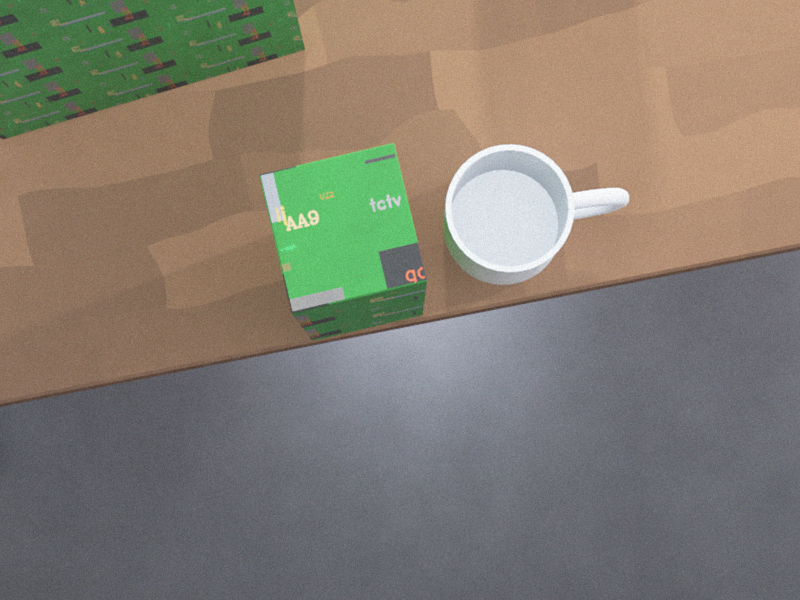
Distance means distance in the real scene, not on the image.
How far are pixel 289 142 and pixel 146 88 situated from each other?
0.307 ft

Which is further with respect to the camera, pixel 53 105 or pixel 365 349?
pixel 365 349

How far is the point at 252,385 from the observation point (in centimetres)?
188.1

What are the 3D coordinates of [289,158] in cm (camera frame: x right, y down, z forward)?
(-6.8, -8.8, 111.8)

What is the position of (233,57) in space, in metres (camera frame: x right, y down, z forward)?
(-0.100, -0.146, 1.088)

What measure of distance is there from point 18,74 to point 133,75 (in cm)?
9.2

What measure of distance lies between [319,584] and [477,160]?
910 millimetres

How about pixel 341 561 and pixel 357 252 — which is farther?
pixel 341 561

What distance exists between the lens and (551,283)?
3.644ft

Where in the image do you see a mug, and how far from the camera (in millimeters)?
[515, 213], 1111 millimeters

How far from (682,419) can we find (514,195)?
819 mm

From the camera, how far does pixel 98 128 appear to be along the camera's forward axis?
1.120m

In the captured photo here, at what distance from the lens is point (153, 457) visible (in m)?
1.875

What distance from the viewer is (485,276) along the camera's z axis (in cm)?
108.2

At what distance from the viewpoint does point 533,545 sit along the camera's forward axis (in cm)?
186.6

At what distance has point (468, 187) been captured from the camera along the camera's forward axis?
1.112 meters

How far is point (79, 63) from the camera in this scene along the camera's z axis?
99.9 centimetres
